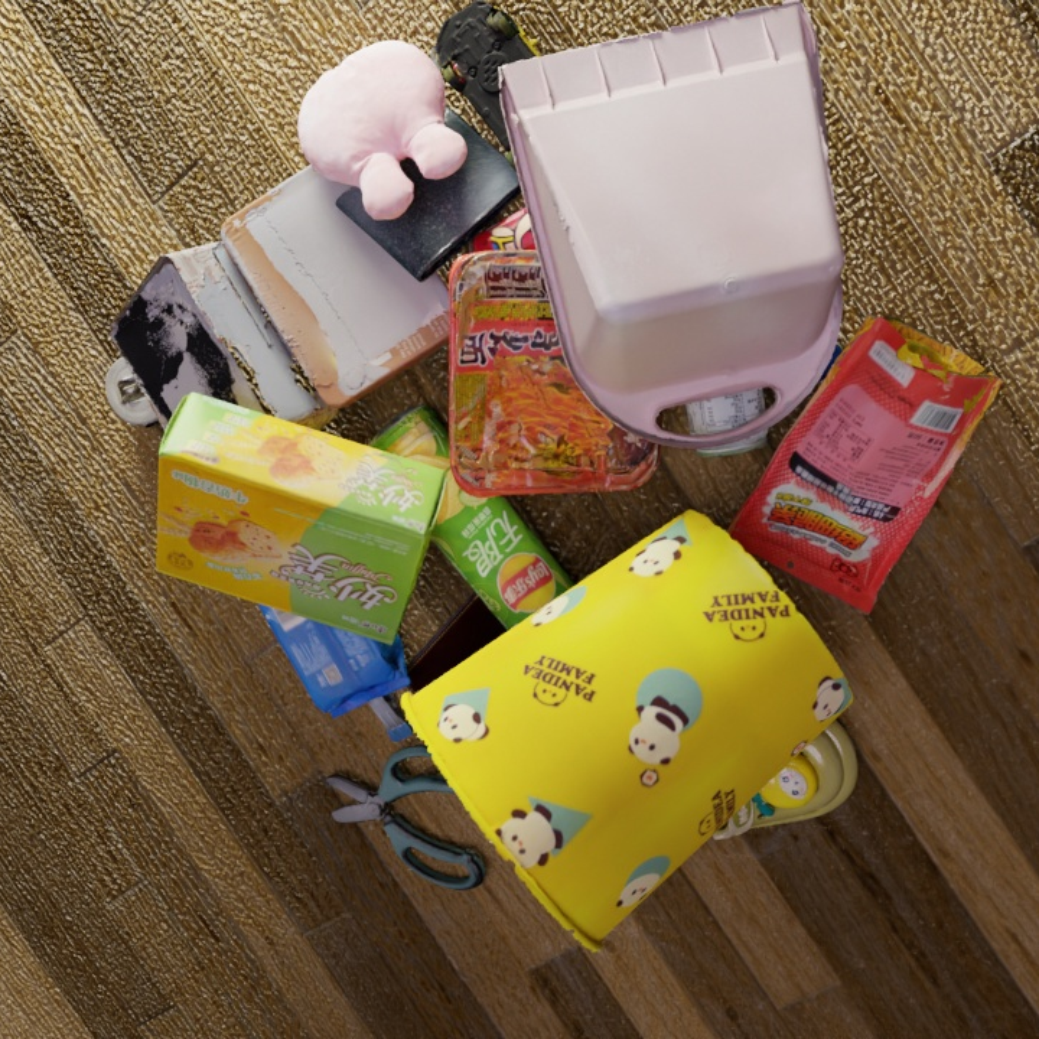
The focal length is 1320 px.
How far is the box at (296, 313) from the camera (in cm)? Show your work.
Edges: (122, 420), (384, 249)
Physical span across the view ≈ 25.3 cm
Span in the image = sqrt((384 - 122)^2 + (420 - 249)^2) = 313 px
Distance = focal length * physical span / span in the image = 1320 * 25.3 / 313 = 106.7 cm
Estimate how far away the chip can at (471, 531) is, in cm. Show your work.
Edges: (391, 423), (541, 607)
Physical span across the view ≈ 19.4 cm
Span in the image = sqrt((541 - 391)^2 + (607 - 423)^2) = 237 px
Distance = focal length * physical span / span in the image = 1320 * 19.4 / 237 = 108.1 cm
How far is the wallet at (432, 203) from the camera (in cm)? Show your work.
Edges: (376, 244), (489, 143)
Physical span across the view ≈ 11.6 cm
Span in the image = sqrt((489 - 376)^2 + (244 - 143)^2) = 152 px
Distance = focal length * physical span / span in the image = 1320 * 11.6 / 152 = 100.7 cm
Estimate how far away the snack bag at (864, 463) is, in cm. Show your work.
Edges: (938, 341), (795, 578)
Physical span across the view ≈ 20.3 cm
Span in the image = sqrt((938 - 795)^2 + (578 - 341)^2) = 277 px
Distance = focal length * physical span / span in the image = 1320 * 20.3 / 277 = 96.7 cm
